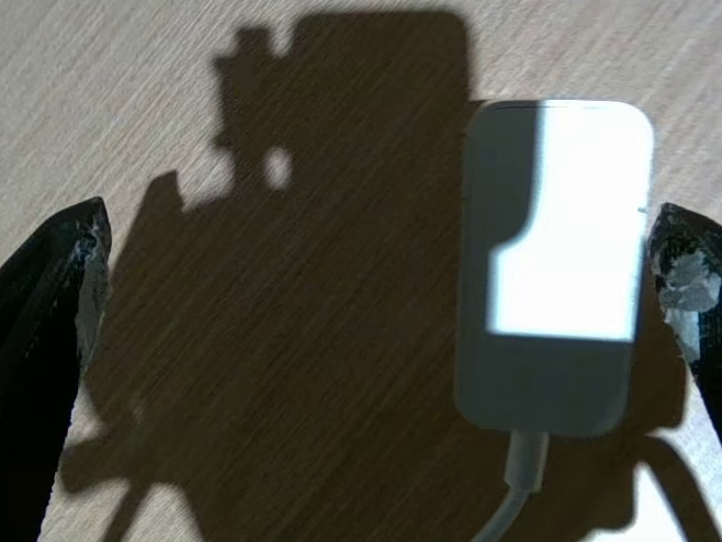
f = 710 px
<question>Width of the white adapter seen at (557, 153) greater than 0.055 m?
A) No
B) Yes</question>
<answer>A</answer>
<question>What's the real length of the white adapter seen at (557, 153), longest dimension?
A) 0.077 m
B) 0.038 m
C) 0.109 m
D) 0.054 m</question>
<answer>D</answer>
